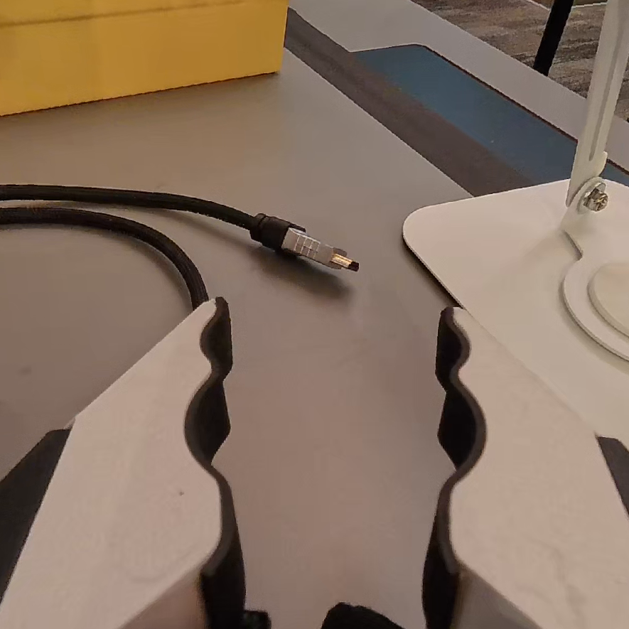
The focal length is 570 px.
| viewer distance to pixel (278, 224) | 28 cm |
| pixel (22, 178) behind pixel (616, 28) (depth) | 9 cm |
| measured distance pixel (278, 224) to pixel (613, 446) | 21 cm |
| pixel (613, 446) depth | 9 cm |
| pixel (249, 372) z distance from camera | 23 cm |
